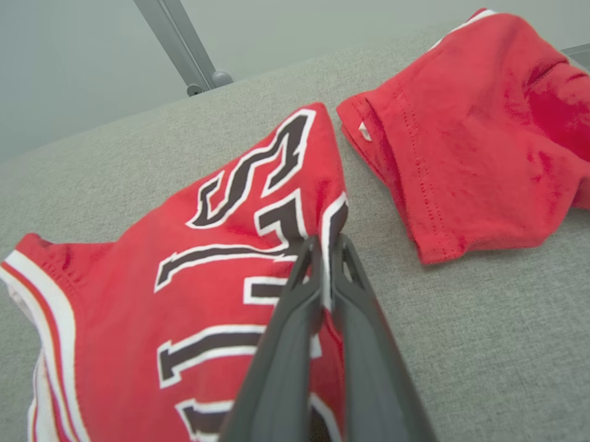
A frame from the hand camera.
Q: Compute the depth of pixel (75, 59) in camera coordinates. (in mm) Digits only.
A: 567
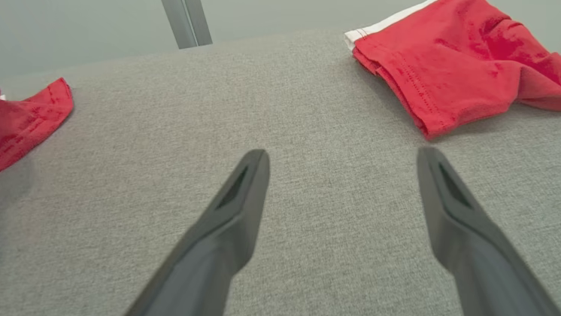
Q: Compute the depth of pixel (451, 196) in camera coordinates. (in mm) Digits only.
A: 86
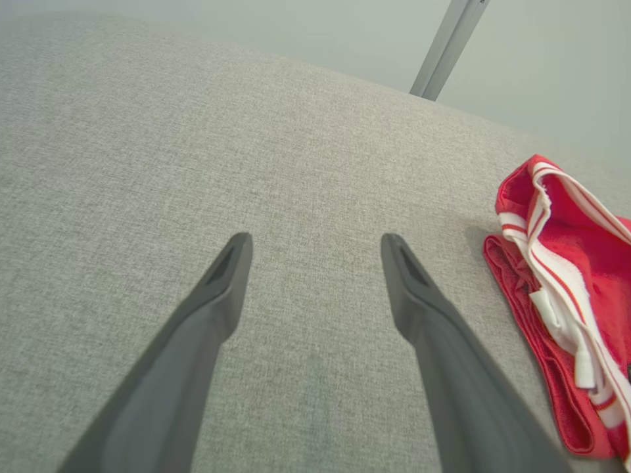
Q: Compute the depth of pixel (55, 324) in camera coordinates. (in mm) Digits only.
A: 124
